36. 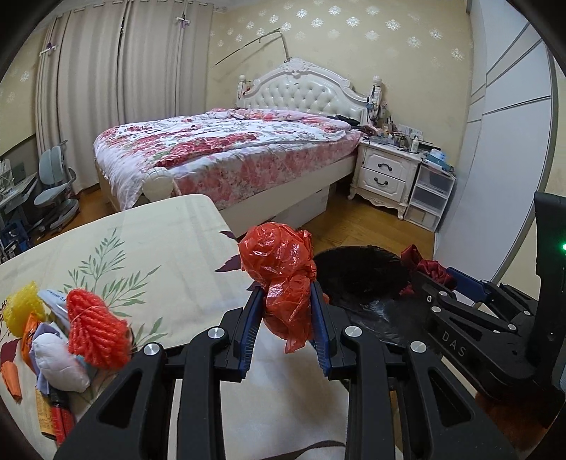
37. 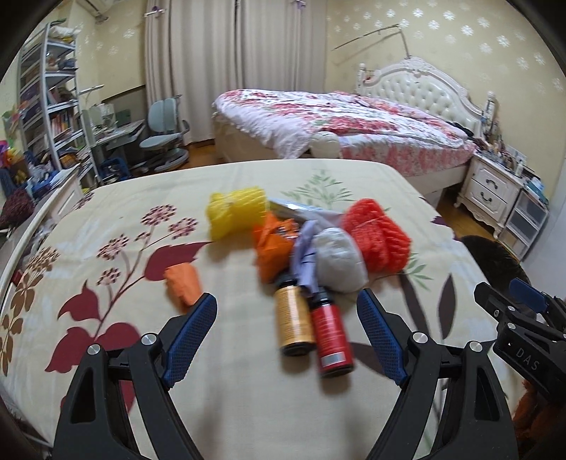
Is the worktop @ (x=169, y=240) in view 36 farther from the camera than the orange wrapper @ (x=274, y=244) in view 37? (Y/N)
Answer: Y
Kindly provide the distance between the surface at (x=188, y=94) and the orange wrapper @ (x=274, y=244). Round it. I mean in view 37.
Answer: 9 ft
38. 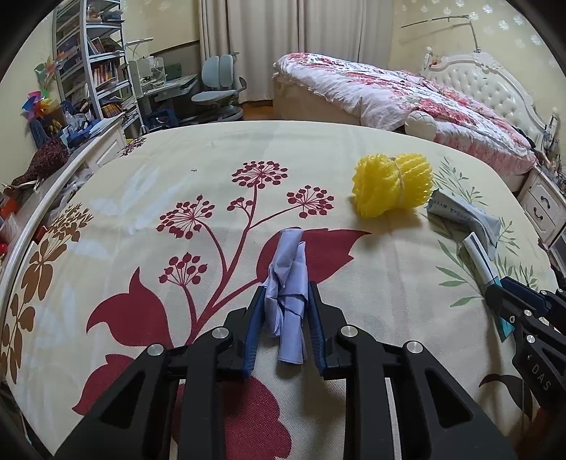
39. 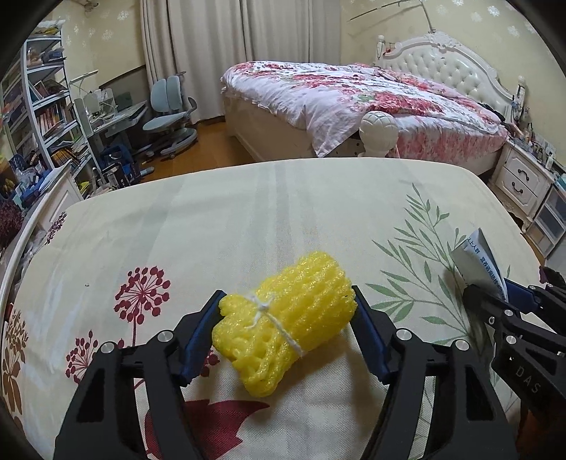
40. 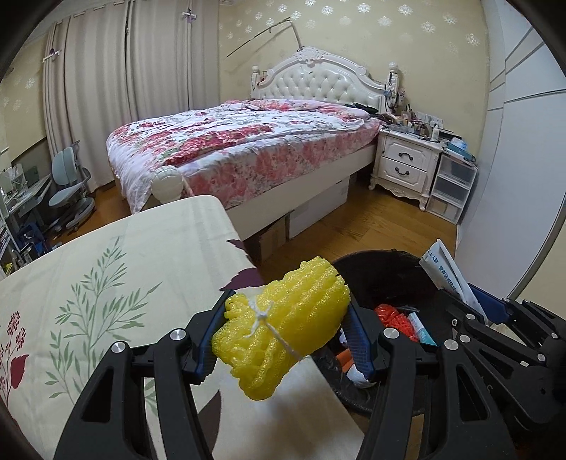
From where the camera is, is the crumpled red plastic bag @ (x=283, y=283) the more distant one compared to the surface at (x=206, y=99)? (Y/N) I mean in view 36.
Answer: N
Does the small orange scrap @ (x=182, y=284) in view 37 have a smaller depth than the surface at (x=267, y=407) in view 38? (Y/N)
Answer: N
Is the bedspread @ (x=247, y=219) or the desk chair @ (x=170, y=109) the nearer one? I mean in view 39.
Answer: the bedspread
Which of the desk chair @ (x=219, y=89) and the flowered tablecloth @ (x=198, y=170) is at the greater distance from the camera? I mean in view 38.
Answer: the desk chair
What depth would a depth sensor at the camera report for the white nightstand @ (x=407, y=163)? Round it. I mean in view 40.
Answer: 5 ft
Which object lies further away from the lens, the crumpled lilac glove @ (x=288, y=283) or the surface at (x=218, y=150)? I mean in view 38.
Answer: the surface at (x=218, y=150)
